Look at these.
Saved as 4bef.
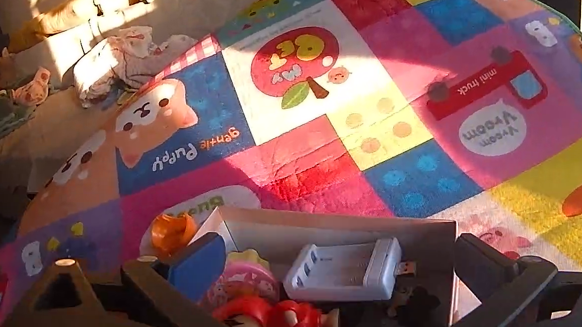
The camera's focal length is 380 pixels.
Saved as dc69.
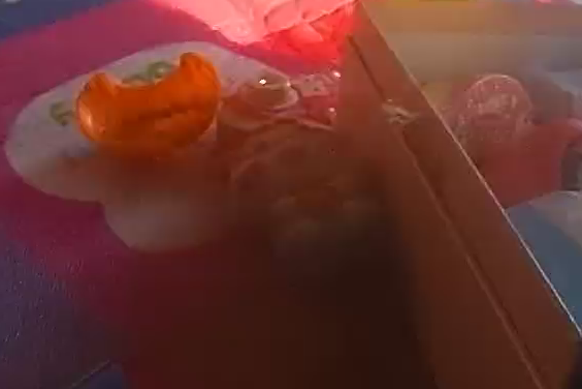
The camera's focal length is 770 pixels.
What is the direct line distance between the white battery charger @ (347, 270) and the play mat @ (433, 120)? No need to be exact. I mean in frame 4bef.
Approximately 10 inches.
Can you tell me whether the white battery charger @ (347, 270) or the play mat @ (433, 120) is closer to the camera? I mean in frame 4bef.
The white battery charger, by the look of it.
